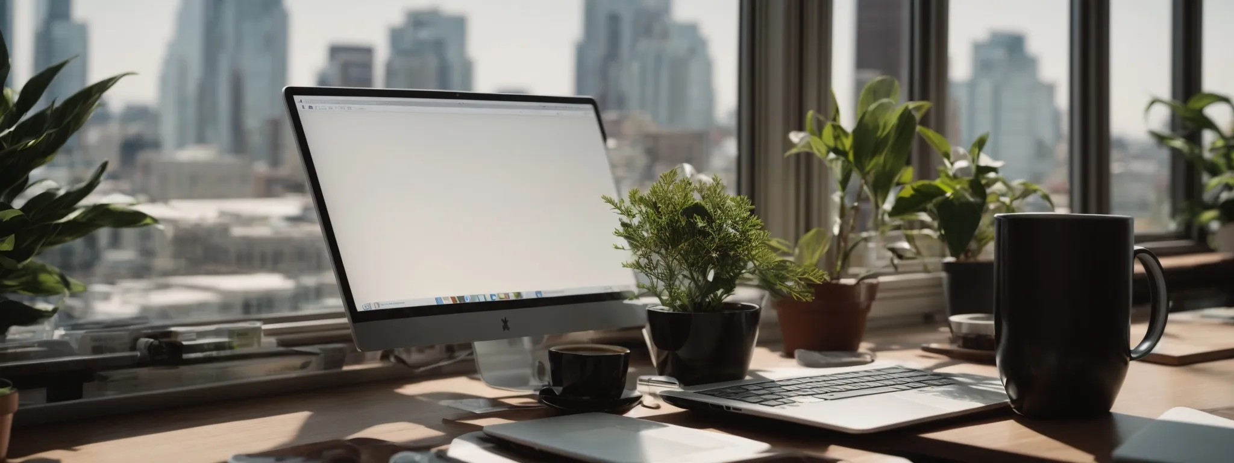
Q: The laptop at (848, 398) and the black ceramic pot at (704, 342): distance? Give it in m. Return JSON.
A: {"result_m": 0.184}
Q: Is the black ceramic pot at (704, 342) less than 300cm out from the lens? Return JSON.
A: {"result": true}
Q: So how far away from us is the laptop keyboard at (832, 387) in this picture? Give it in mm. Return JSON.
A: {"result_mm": 1576}
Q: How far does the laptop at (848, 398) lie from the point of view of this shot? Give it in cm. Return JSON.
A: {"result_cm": 152.4}
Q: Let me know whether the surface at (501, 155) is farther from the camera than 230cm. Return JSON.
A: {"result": false}
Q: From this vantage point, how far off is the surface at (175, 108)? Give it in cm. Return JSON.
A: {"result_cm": 182.8}
